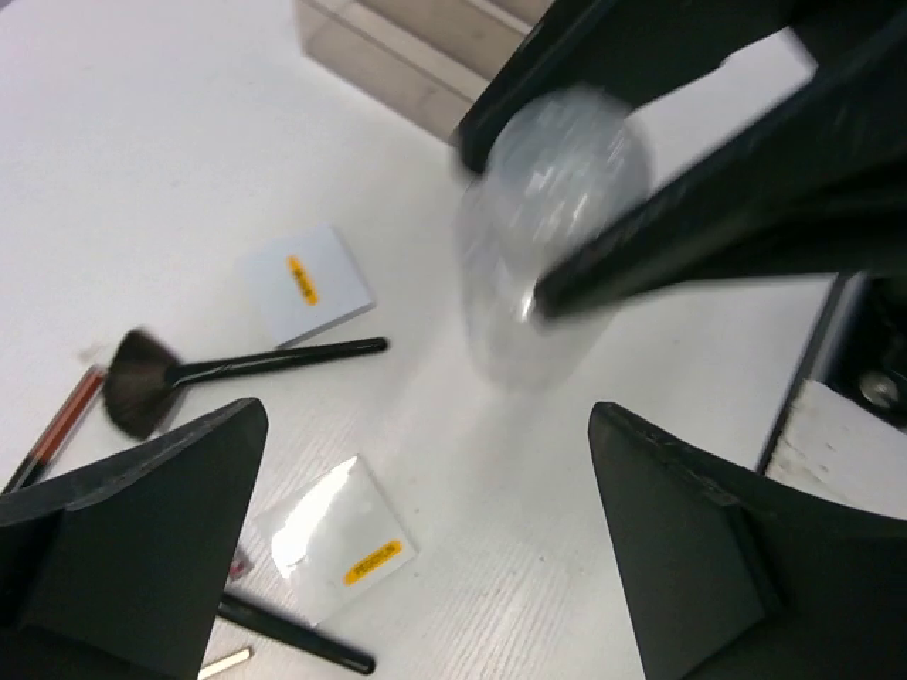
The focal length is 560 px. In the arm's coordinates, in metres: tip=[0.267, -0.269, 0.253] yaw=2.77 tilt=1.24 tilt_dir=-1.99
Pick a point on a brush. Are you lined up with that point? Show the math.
Brush: pixel (146, 381)
Going straight down, the gripper lands at: (397, 494)
Gap right in the image ≈ -0.164 m
Gap up in the image ≈ 0.067 m
Image right, in the arm's axes = (cos(yaw), sin(yaw)) = (cos(2.77), sin(2.77)) = (-0.932, 0.363)
Image up, in the arm's axes = (-sin(yaw), cos(yaw)) = (-0.363, -0.932)
Move = gap right × image right + gap up × image up = -0.164 × (-0.932, 0.363) + 0.067 × (-0.363, -0.932) = (0.129, -0.122) m
Goal = tip + move = (0.267, -0.269) + (0.129, -0.122) = (0.396, -0.391) m
Length of the move = √(0.129² + (-0.122)²) = 0.178 m
Lined up (within 0.02 m)? 0.178 ≥ 0.02, so no
